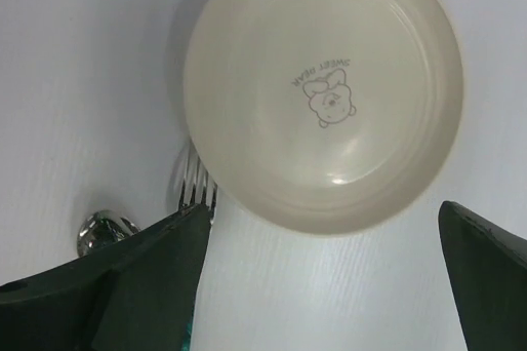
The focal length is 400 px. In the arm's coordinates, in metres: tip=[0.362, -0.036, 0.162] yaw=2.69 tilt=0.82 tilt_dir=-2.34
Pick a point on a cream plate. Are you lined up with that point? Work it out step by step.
Cream plate: at (325, 71)
Where the gripper would land if it went straight down: (261, 167)
Offset right in the picture ≈ 0.046 m
Offset up in the picture ≈ 0.068 m
Picture right, in the arm's axes = (cos(yaw), sin(yaw)) = (cos(2.69), sin(2.69)) = (-0.900, 0.436)
Picture up, in the arm's axes = (-sin(yaw), cos(yaw)) = (-0.436, -0.900)
Move = offset right × picture right + offset up × picture up = 0.046 × (-0.900, 0.436) + 0.068 × (-0.436, -0.900) = (-0.071, -0.041) m
Target = tip + move = (0.362, -0.036) + (-0.071, -0.041) = (0.291, -0.077) m
Distance to move = √((-0.071)² + (-0.041)²) = 0.082 m
Lined up (within 0.02 m)? 0.082 ≥ 0.02, so no
